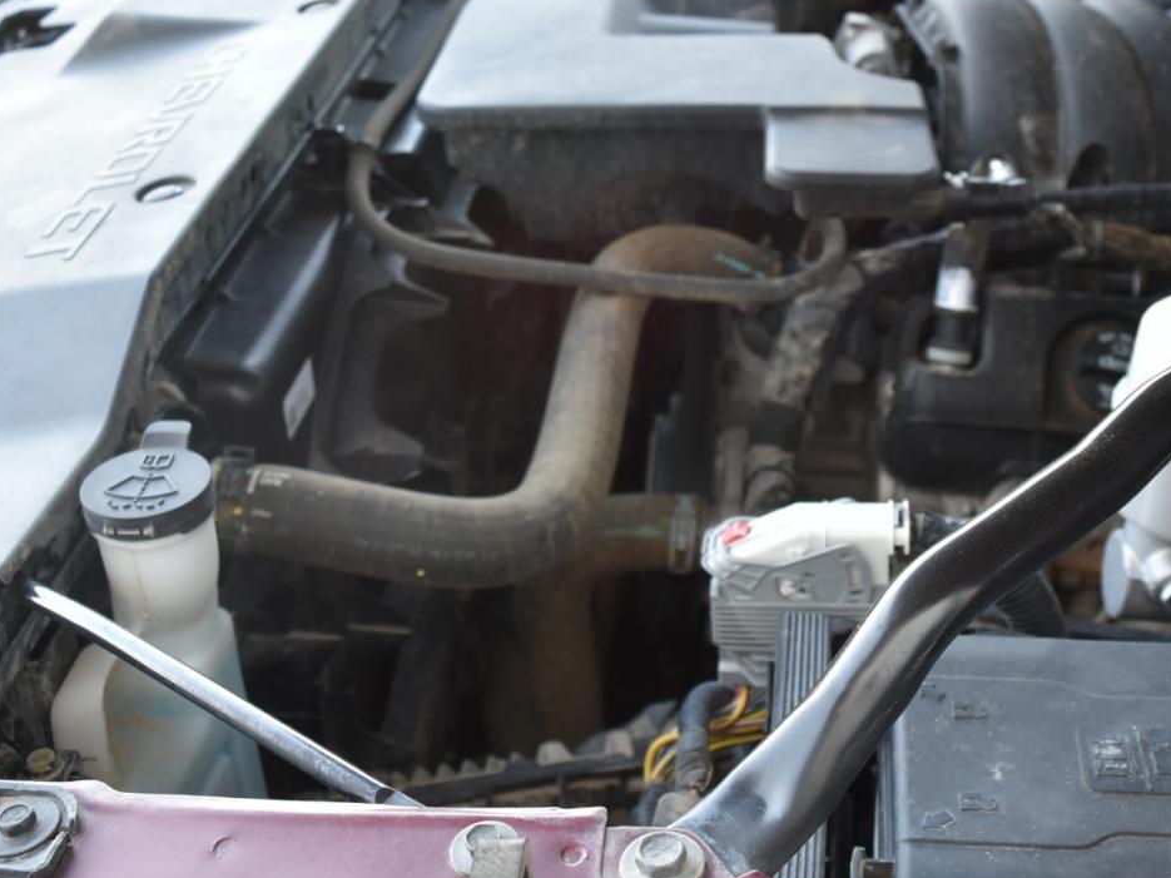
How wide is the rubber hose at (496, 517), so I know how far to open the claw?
Close to 45 millimeters.

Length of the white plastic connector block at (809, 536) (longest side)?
around 97 millimeters

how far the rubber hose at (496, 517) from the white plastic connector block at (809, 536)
Close to 186 millimeters.

